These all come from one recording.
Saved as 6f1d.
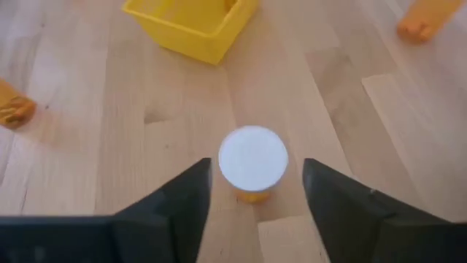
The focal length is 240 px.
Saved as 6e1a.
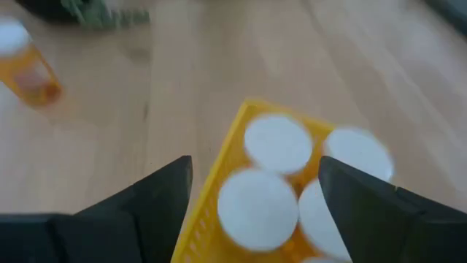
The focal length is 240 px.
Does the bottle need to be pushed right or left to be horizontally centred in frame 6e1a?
right

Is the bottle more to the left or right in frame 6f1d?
right

